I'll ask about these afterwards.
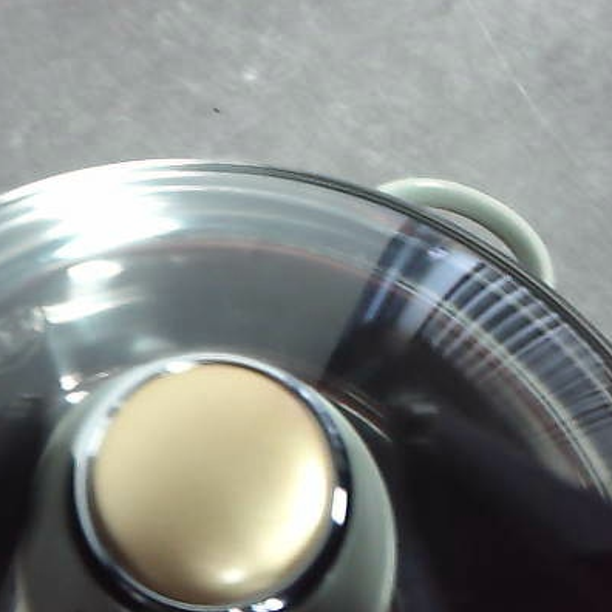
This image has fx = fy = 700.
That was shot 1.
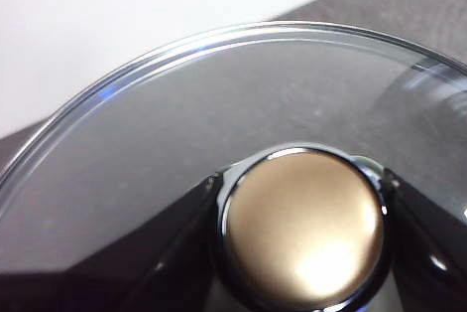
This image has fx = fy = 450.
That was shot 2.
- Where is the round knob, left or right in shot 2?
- right
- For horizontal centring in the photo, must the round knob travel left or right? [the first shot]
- right
